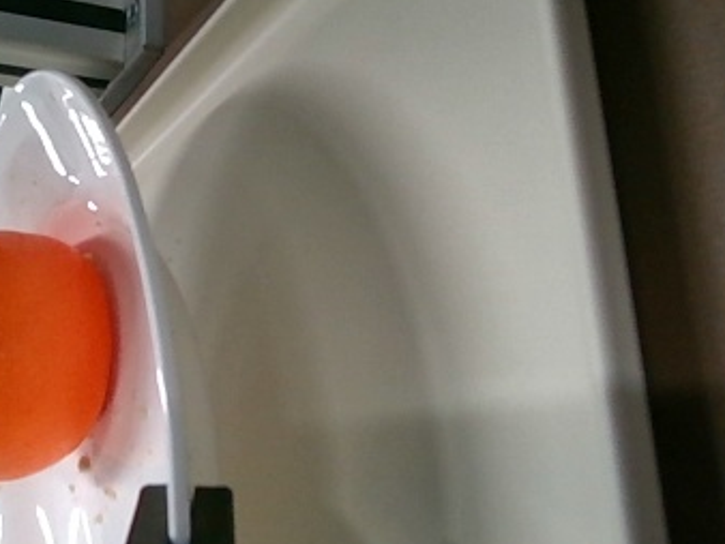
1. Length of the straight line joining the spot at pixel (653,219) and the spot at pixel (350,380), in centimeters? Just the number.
7.9
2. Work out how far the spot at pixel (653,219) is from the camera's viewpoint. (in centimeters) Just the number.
12.6
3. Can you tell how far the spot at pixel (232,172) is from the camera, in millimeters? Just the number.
240
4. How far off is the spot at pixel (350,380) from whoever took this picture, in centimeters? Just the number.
18.4
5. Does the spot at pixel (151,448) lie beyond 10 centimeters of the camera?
yep
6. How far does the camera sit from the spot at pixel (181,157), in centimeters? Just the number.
27.3
